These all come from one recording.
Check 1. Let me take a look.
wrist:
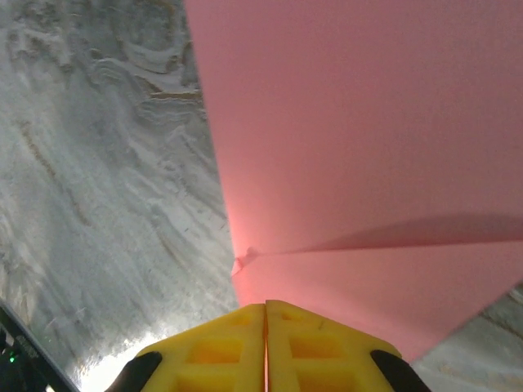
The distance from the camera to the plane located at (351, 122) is 10.0 cm.
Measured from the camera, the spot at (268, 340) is 6.9 cm away.
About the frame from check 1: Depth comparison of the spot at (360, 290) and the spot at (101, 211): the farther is the spot at (101, 211).
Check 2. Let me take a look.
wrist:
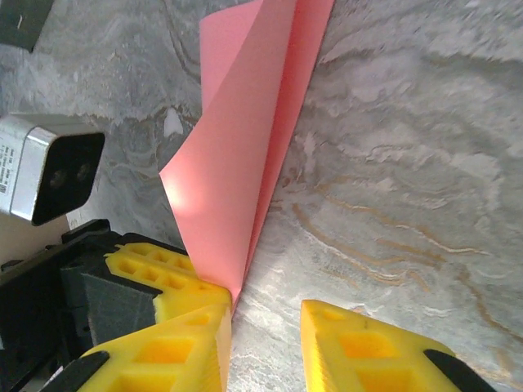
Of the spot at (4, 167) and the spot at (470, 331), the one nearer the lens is the spot at (470, 331).
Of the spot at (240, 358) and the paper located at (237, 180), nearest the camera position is the paper located at (237, 180).
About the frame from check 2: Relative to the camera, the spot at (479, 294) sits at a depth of 9.6 cm.
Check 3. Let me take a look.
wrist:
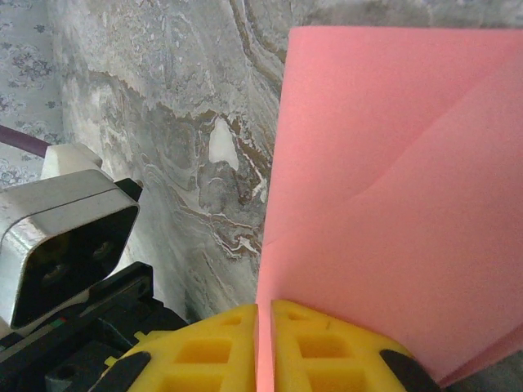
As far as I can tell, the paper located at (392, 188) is 6.2 cm from the camera.
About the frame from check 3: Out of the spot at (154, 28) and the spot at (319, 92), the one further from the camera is the spot at (154, 28).
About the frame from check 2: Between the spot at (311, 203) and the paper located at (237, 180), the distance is 3.3 cm.
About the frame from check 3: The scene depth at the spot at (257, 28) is 9.2 cm.
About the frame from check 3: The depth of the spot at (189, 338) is 7.1 cm.
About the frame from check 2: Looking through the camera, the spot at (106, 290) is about 13.8 cm away.
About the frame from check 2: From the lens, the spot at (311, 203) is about 13.5 cm away.
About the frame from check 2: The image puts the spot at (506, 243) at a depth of 9.1 cm.
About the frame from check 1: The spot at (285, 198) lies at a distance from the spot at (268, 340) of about 5.9 cm.
